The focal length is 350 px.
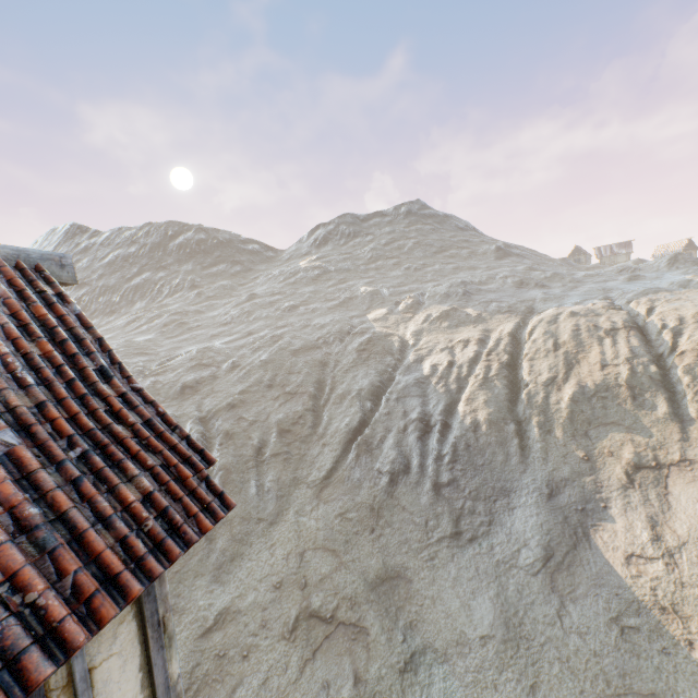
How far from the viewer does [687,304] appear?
29.5 metres

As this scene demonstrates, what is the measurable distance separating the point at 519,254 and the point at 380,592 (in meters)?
78.6

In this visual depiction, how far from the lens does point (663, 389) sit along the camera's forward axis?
22.4 meters

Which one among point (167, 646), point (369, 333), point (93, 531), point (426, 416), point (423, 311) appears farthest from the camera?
point (423, 311)

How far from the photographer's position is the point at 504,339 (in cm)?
3375

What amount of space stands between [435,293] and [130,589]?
174ft

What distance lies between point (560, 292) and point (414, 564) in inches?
1674

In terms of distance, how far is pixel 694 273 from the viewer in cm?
4241

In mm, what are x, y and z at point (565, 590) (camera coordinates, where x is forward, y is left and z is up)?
(14867, -9222, -10291)

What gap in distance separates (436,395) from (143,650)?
27.0 metres

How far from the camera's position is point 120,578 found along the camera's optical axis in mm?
2475

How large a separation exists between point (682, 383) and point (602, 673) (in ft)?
60.7

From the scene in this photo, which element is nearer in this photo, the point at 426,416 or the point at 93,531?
the point at 93,531

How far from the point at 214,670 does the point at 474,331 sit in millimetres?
34498

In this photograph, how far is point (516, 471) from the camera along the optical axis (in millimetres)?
20906

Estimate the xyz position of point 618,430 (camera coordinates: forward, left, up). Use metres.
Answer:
(21.14, -16.35, -4.92)

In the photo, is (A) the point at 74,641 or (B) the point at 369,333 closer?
(A) the point at 74,641

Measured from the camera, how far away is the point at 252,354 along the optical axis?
40.8m

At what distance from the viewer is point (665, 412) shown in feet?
68.7

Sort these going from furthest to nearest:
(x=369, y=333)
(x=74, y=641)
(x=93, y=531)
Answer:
(x=369, y=333)
(x=93, y=531)
(x=74, y=641)

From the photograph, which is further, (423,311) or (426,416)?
(423,311)

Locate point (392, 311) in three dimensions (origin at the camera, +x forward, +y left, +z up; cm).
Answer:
(5041, -622, 543)

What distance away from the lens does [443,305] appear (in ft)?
158
